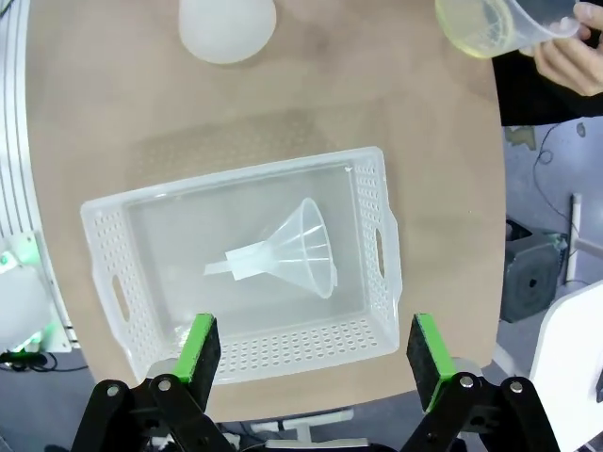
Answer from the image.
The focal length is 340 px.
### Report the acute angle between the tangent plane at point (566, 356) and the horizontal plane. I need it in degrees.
about 1 deg

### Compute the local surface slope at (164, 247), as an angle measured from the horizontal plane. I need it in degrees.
about 1 deg

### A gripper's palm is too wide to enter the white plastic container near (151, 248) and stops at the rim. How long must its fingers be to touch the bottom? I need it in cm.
about 7.6 cm

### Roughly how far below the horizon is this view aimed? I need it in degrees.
about 77 deg

